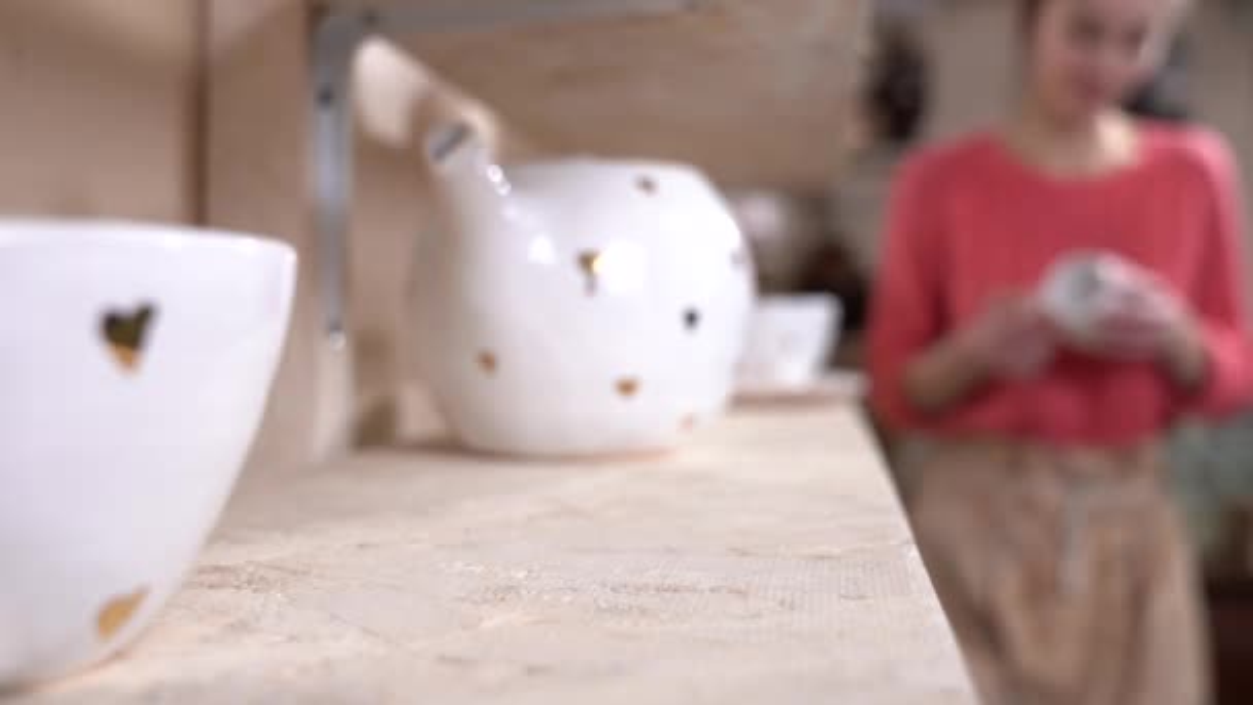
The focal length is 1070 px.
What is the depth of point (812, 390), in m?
1.011
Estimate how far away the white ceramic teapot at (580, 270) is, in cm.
60.4
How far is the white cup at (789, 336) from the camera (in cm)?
117.2
